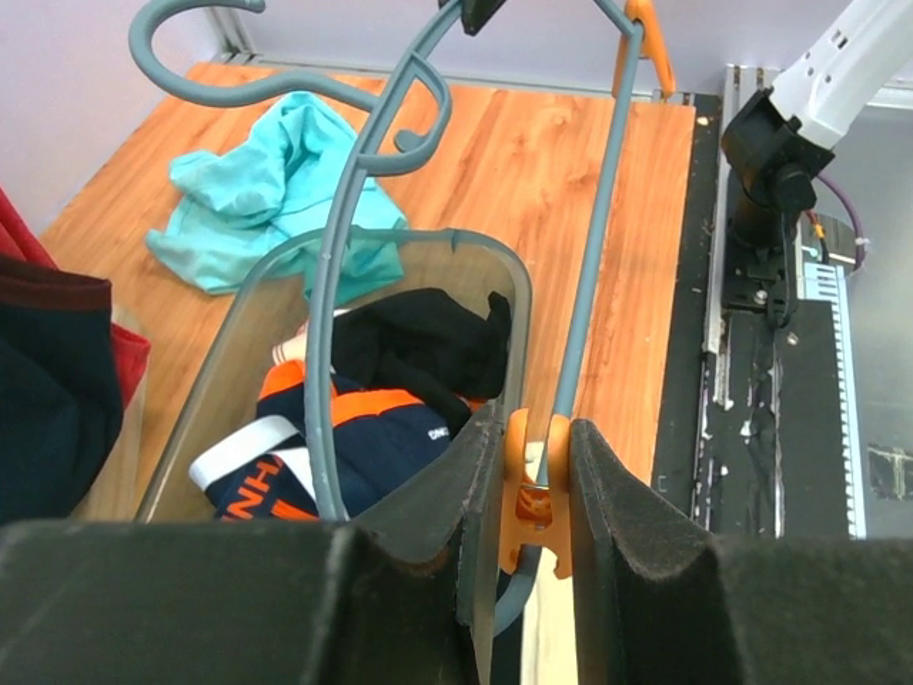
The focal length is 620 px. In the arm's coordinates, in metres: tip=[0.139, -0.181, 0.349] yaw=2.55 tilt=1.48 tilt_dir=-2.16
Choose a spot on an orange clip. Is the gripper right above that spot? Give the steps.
Orange clip: pixel (532, 505)
Where the gripper would land: (573, 651)
Error right in the image ≈ 0.000 m
Error up in the image ≈ -0.021 m (as if seen from straight overhead; perspective puts the point's pixel above the landing spot)
Image right, in the arm's axes = (cos(yaw), sin(yaw)) = (cos(2.55), sin(2.55)) = (-0.830, 0.558)
Image up, in the arm's axes = (-sin(yaw), cos(yaw)) = (-0.558, -0.830)
Move = error right · image right + error up · image up = 0.000 · (-0.830, 0.558) + (-0.021) · (-0.558, -0.830) = (0.012, 0.017) m
Target = tip + move = (0.139, -0.181) + (0.012, 0.017) = (0.151, -0.164) m
Distance to move = √(0.012² + 0.017²) = 0.021 m
Lined up (within 0.02 m)? 0.021 ≥ 0.02, so no
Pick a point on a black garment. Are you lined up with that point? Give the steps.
Black garment: pixel (415, 346)
Where the gripper would land: (573, 651)
Error right in the image ≈ -0.118 m
Error up in the image ≈ 0.201 m
Image right, in the arm's axes = (cos(yaw), sin(yaw)) = (cos(2.55), sin(2.55)) = (-0.830, 0.558)
Image up, in the arm's axes = (-sin(yaw), cos(yaw)) = (-0.558, -0.830)
Move = error right · image right + error up · image up = -0.118 · (-0.830, 0.558) + 0.201 · (-0.558, -0.830) = (-0.014, -0.233) m
Target = tip + move = (0.139, -0.181) + (-0.014, -0.233) = (0.125, -0.414) m
Distance to move = √((-0.014)² + (-0.233)²) = 0.233 m
Lined up (within 0.02 m)? 0.233 ≥ 0.02, so no
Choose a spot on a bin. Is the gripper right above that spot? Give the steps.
Bin: pixel (452, 260)
Where the gripper would land: (573, 651)
Error right in the image ≈ -0.105 m
Error up in the image ≈ 0.312 m
Image right, in the arm's axes = (cos(yaw), sin(yaw)) = (cos(2.55), sin(2.55)) = (-0.830, 0.558)
Image up, in the arm's axes = (-sin(yaw), cos(yaw)) = (-0.558, -0.830)
Move = error right · image right + error up · image up = -0.105 · (-0.830, 0.558) + 0.312 · (-0.558, -0.830) = (-0.087, -0.318) m
Target = tip + move = (0.139, -0.181) + (-0.087, -0.318) = (0.052, -0.499) m
Distance to move = √((-0.087)² + (-0.318)²) = 0.330 m
Lined up (within 0.02 m)? 0.330 ≥ 0.02, so no
